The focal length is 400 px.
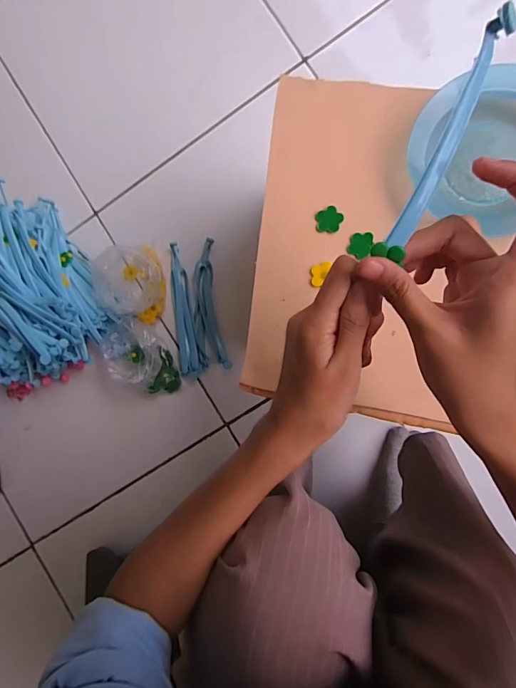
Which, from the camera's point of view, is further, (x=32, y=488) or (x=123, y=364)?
(x=32, y=488)

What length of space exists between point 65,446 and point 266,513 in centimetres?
51.6

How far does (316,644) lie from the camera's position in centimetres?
22.5

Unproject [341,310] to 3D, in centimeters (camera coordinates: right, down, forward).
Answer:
(4.9, -1.9, 23.3)

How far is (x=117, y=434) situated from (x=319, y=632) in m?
0.505

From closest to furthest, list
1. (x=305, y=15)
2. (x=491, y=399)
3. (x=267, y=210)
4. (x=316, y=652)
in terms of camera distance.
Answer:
(x=491, y=399) → (x=316, y=652) → (x=267, y=210) → (x=305, y=15)

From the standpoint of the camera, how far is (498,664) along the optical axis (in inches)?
8.13

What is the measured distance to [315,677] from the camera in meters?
0.232

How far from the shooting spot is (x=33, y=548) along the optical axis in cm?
66.0

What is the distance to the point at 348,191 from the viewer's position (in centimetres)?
34.9

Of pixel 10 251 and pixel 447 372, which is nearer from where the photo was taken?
pixel 447 372

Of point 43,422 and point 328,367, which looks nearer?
point 328,367

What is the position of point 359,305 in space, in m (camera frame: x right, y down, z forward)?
(0.057, -0.022, 0.227)

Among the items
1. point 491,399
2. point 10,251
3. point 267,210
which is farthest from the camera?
point 10,251

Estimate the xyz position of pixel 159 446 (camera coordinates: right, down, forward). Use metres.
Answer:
(-0.159, 0.166, 0.646)

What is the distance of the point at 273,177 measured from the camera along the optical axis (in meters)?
0.359

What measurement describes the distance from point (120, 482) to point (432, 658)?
0.539 m

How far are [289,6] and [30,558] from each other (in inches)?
38.90

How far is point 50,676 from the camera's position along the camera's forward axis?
24.4cm

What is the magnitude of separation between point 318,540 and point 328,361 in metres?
0.117

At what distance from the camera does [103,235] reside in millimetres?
641

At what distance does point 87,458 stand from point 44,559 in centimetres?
17.9

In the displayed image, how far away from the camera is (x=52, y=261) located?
565mm
